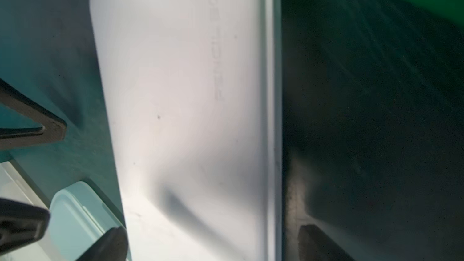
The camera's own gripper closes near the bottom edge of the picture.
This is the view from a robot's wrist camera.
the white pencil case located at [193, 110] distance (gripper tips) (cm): 5.8
